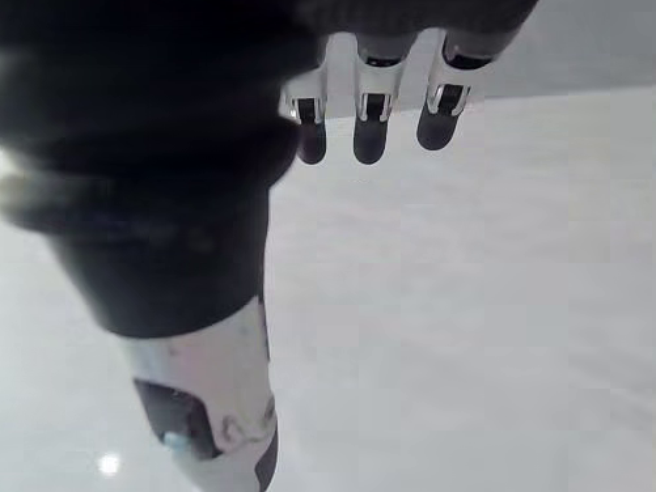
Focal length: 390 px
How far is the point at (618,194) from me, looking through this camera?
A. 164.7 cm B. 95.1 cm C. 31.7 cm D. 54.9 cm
C. 31.7 cm
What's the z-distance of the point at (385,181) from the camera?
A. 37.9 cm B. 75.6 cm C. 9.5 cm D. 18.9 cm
A. 37.9 cm
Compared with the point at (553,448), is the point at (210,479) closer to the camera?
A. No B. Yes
B. Yes
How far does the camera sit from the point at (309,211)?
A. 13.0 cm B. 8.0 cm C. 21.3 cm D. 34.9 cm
D. 34.9 cm
